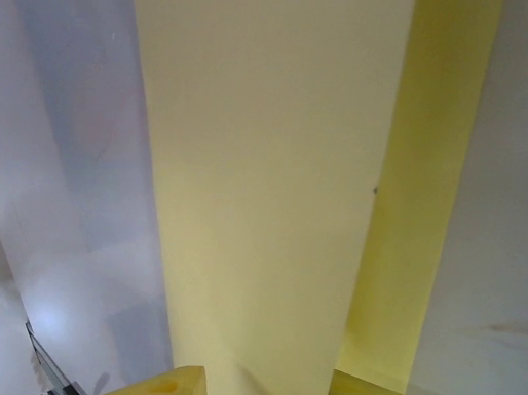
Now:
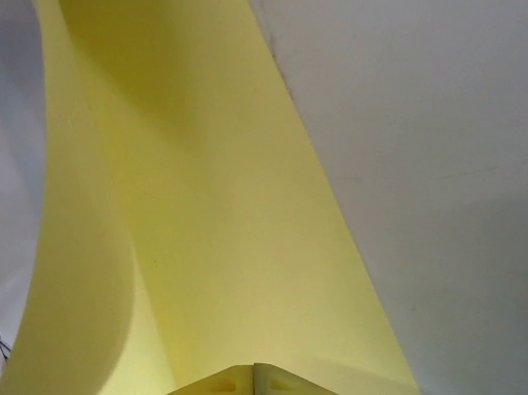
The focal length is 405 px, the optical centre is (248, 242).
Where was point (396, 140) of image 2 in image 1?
out of view
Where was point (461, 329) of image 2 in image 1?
out of view
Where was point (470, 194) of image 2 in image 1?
out of view
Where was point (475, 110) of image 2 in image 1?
out of view
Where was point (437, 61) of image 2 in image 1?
out of view
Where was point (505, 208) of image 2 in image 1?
out of view
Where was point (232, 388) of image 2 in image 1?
on the gripper
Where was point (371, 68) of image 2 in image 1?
out of view
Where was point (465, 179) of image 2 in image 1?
out of view
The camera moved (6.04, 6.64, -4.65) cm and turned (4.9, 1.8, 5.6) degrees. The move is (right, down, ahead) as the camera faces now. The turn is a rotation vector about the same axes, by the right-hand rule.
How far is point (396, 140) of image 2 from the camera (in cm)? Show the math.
Same point in image 1: out of view, so can't triangulate
Estimated depth ≈ 7.8 cm
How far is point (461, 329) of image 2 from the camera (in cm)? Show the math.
Same point in image 1: out of view, so can't triangulate
Estimated depth ≈ 8.1 cm
